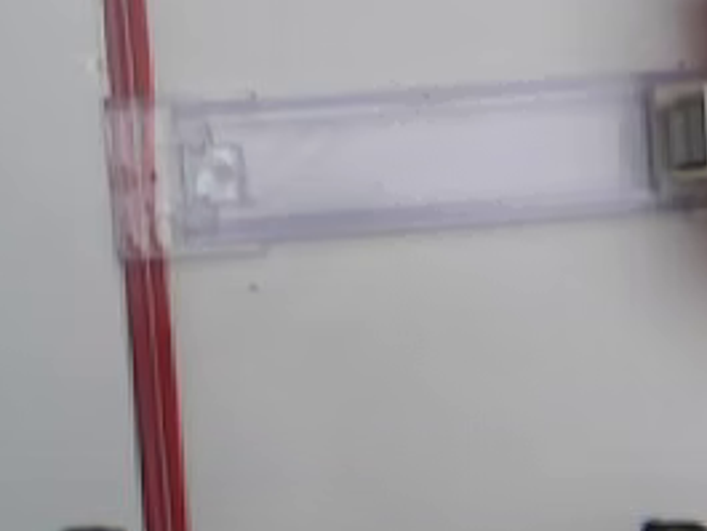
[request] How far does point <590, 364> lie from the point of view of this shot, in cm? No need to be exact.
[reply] ~32 centimetres
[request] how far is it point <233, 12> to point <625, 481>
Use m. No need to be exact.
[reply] ~0.15 metres
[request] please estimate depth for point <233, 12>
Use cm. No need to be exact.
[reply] ~32 centimetres
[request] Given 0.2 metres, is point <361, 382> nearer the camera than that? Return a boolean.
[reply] False
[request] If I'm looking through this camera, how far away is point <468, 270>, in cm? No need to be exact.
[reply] ~32 centimetres
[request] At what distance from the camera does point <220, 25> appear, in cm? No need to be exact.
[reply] ~32 centimetres
